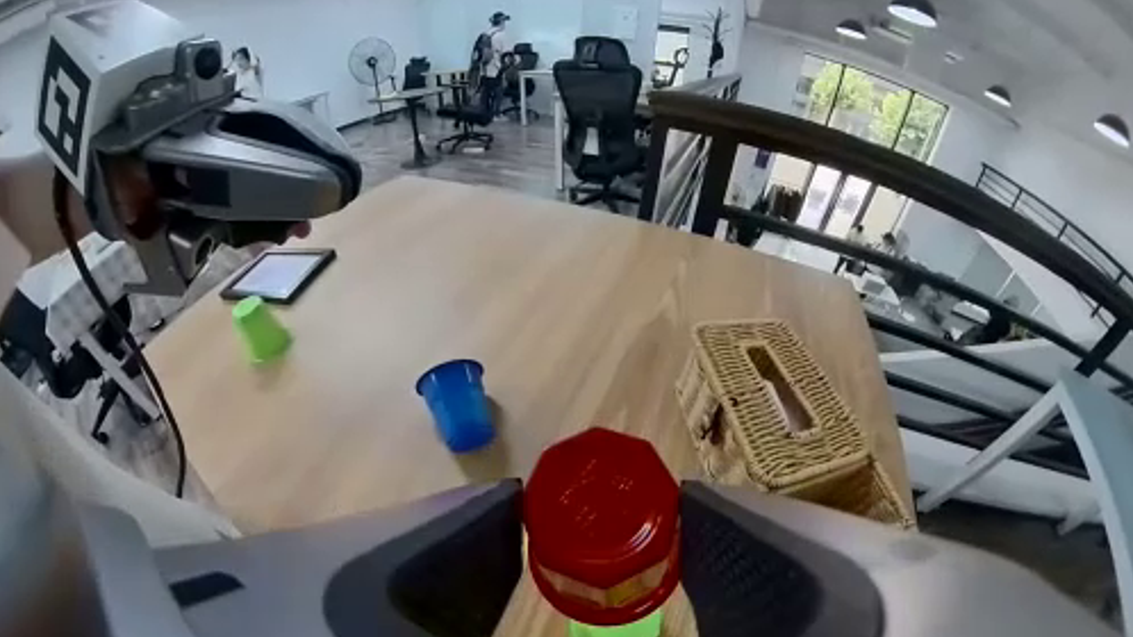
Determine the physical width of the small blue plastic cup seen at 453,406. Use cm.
~5.9 cm
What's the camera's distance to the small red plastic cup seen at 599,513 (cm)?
~9.5 cm
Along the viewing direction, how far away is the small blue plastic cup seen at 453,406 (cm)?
~31.4 cm
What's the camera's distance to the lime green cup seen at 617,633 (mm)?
~172 mm
